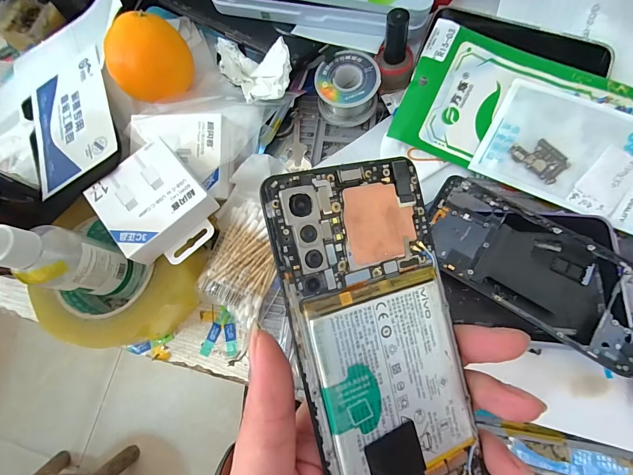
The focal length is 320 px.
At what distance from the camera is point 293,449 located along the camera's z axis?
12.0 centimetres

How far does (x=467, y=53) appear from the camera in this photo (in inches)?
10.26

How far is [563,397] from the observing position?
8.65 inches

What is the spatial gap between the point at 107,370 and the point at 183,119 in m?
1.054

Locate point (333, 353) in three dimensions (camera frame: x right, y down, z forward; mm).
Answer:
(7, 44, 122)

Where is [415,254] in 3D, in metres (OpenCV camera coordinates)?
(0.044, 0.008, 0.142)

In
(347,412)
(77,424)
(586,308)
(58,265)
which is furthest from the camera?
(77,424)

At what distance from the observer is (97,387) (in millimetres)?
1007

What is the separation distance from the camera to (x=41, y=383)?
1.052 meters

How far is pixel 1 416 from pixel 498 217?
1546 mm

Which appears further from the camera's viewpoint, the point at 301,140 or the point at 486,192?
the point at 301,140

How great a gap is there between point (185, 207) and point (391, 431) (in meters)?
0.186

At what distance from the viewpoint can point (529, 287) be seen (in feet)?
0.755

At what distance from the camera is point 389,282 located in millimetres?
135

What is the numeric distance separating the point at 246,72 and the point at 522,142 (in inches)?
9.47

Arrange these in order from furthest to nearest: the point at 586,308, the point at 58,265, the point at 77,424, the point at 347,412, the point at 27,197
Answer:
the point at 77,424, the point at 27,197, the point at 586,308, the point at 58,265, the point at 347,412

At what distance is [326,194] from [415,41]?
0.233 metres

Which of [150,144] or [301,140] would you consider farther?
[301,140]

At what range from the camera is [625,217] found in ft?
0.791

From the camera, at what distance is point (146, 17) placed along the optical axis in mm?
254

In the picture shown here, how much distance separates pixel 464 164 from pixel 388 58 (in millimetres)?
109

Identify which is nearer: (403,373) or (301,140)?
(403,373)

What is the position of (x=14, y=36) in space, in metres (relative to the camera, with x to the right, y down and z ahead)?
(-0.343, -0.227, 0.364)
